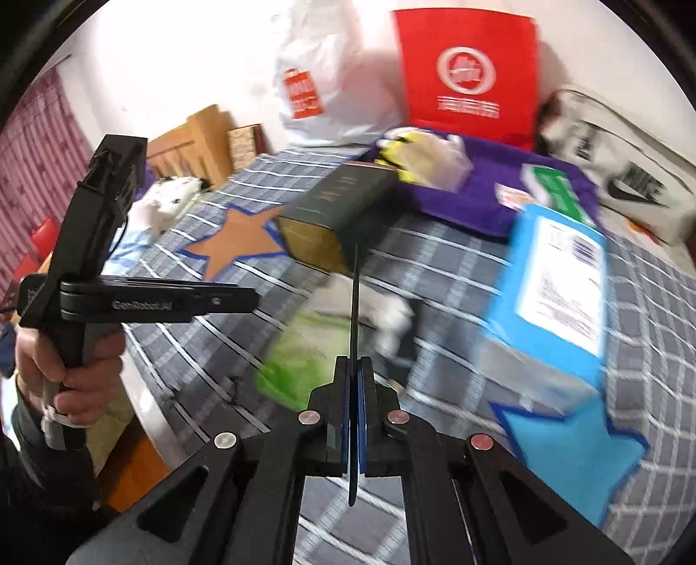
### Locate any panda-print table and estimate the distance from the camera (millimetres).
I can't spot any panda-print table.

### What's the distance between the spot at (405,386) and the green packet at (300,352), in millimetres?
79 millimeters

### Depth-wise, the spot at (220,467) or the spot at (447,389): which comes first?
The spot at (220,467)

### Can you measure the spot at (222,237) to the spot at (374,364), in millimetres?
278 millimeters

